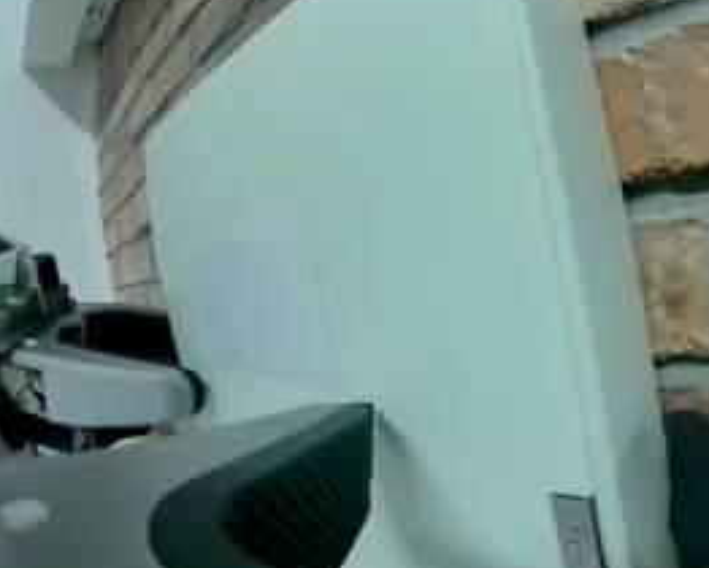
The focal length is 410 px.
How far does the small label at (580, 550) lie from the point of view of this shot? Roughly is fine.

Approximately 0.07 m

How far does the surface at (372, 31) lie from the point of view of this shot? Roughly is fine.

Approximately 0.09 m

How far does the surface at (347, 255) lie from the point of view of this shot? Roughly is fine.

Approximately 0.11 m

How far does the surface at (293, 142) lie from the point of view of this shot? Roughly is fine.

Approximately 0.12 m

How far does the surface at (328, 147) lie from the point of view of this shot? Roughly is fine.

Approximately 0.11 m

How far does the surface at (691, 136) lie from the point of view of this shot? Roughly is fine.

Approximately 0.09 m

